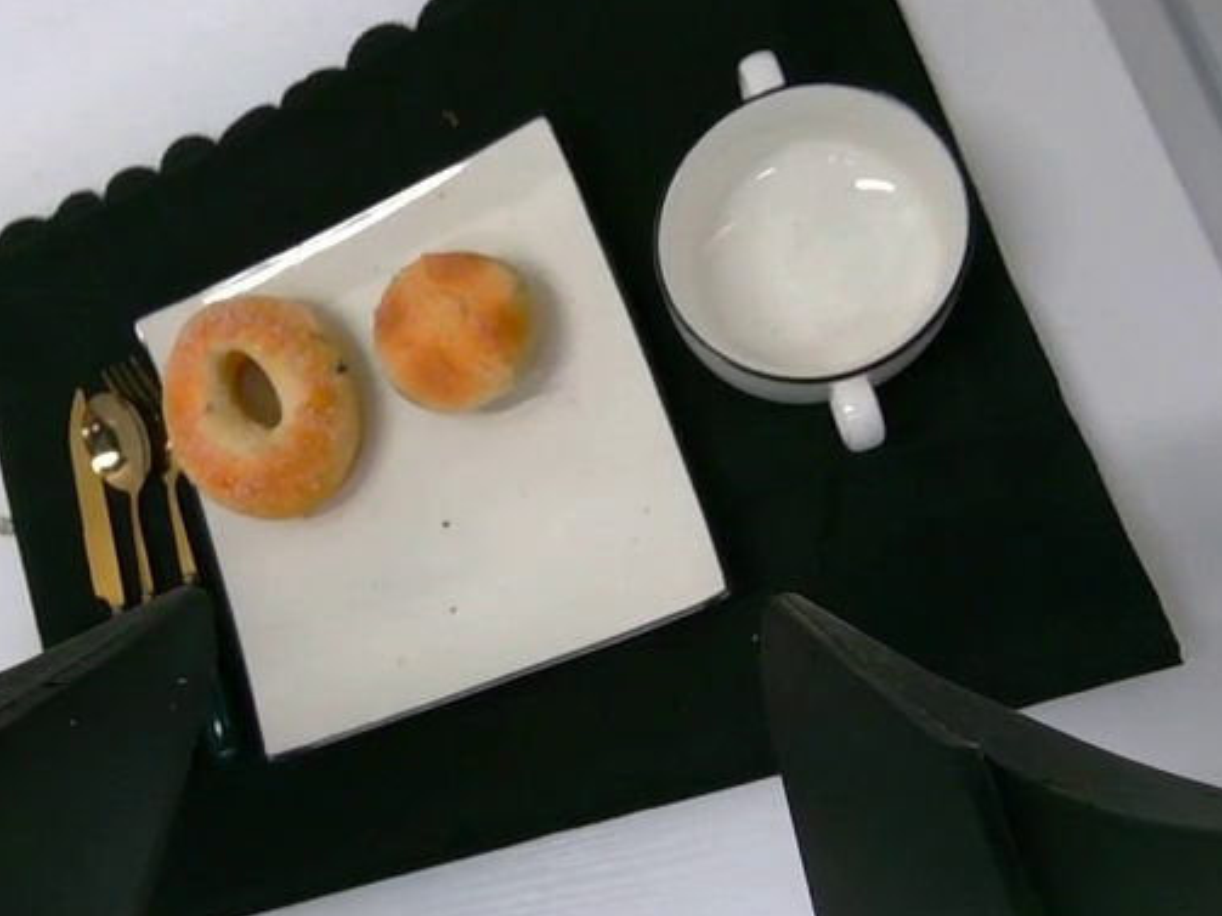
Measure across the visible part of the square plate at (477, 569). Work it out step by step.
Real span ≈ 21.3 cm
Opposite edges: (339, 227), (502, 680)
Apparent span = √((502 − 339)² + (680 − 227)²) = 481 px
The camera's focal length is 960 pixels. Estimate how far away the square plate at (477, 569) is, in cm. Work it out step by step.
Distance from the camera = focal length × real span ÷ apparent span = 960 × 21.3 ÷ 481 = 42.5 cm
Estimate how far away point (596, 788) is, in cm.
38.0
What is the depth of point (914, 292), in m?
0.345
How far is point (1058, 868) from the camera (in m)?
0.064
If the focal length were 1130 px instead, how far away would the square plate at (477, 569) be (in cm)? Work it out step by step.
Distance from the camera = focal length × real span ÷ apparent span = 1130 × 21.3 ÷ 481 = 50.0 cm
